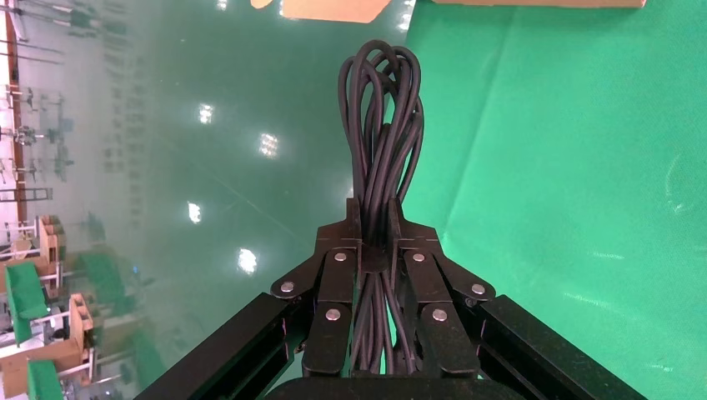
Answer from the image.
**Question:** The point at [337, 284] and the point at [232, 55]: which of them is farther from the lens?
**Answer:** The point at [232, 55], by depth.

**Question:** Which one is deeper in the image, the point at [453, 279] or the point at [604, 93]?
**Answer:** It would be the point at [604, 93].

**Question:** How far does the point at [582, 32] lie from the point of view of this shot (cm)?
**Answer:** Close to 28.3 centimetres.

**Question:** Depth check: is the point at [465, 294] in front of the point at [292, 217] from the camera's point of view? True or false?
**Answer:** true

